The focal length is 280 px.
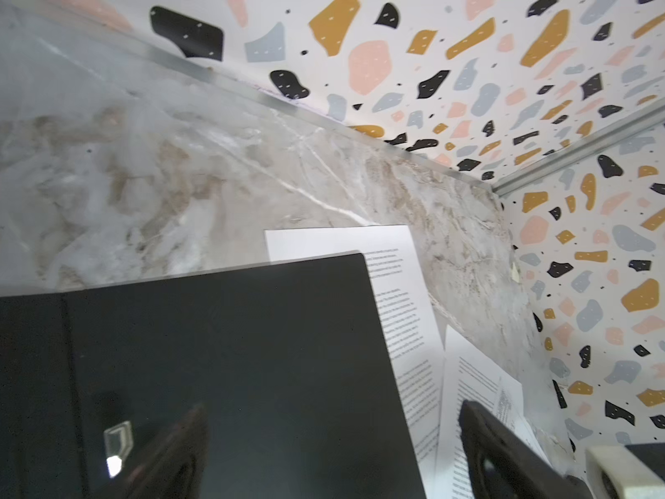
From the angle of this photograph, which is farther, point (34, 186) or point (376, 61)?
point (376, 61)

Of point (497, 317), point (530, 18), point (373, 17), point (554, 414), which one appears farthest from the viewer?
point (554, 414)

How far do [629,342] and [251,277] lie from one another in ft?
2.260

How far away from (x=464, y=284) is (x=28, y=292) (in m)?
0.454

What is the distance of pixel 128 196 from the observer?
7.33 inches

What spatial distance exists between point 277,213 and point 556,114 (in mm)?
494

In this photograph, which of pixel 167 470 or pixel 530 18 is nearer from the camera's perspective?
pixel 167 470

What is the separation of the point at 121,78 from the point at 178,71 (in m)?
0.045

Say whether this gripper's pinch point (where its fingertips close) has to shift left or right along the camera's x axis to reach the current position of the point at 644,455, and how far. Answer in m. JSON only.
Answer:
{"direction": "right", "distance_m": 0.177}

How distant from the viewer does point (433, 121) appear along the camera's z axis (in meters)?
0.418

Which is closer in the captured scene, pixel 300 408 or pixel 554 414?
pixel 300 408

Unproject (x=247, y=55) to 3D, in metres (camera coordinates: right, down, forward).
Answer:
(-0.081, -0.172, 0.276)

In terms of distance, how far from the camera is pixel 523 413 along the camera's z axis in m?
0.425

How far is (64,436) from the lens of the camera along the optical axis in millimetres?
135

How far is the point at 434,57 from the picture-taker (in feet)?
1.051

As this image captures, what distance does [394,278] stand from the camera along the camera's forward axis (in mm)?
326

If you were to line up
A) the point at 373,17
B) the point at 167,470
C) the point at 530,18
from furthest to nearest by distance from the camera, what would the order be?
the point at 530,18 → the point at 373,17 → the point at 167,470

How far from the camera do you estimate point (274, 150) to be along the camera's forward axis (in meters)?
0.273

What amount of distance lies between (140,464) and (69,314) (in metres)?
0.127

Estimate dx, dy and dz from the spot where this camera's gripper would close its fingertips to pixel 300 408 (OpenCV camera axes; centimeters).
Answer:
(-2.5, 6.0, 11.9)

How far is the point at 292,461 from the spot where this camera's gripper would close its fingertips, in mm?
140

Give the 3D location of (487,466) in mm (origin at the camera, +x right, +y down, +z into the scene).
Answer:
(43, 57, 75)

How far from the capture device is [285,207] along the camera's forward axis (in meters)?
0.261

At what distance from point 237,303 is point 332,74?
252mm

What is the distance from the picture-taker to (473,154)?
0.523m

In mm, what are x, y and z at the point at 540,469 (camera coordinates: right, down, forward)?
(48, 47, 61)

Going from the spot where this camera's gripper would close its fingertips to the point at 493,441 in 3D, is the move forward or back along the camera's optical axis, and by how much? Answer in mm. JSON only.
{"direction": "back", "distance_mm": 20}
